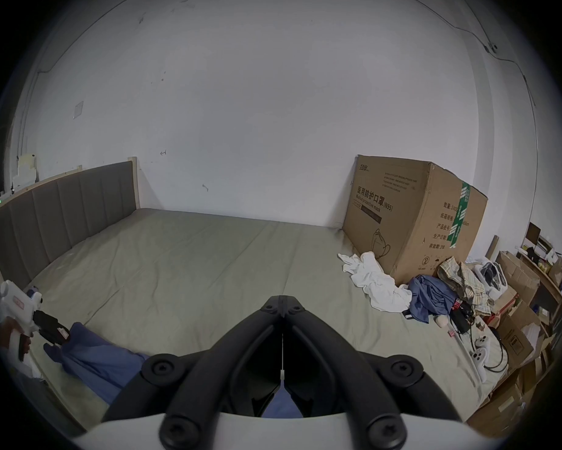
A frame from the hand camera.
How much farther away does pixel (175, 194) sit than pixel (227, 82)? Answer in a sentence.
From the viewpoint, pixel (175, 194) is farther than pixel (227, 82) by approximately 256 mm.

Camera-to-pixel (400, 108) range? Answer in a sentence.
From where the picture was taken, pixel (400, 108) is about 812 mm away.

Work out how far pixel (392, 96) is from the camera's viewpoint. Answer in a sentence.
The camera's distance to pixel (392, 96) comes out to 783 mm.

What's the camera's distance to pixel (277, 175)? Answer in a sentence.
In this image, the depth of pixel (277, 175) is roughly 1018 mm.

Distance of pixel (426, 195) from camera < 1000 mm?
Yes.

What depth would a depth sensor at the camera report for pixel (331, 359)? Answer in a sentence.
The camera is separated from pixel (331, 359) by 51 mm.

